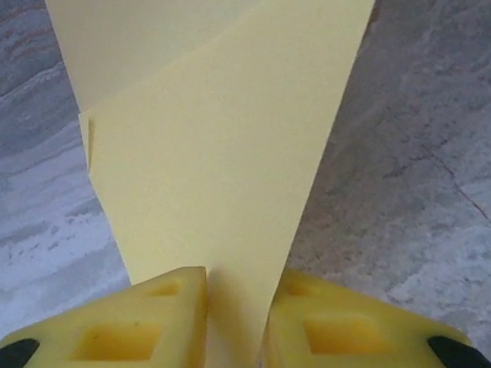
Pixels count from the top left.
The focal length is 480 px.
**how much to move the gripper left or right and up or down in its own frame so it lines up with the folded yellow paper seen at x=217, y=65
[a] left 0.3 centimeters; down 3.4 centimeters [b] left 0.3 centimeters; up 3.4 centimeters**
[b]

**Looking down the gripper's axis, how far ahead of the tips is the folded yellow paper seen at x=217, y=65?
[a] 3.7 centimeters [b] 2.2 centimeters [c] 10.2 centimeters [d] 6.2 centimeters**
[a]

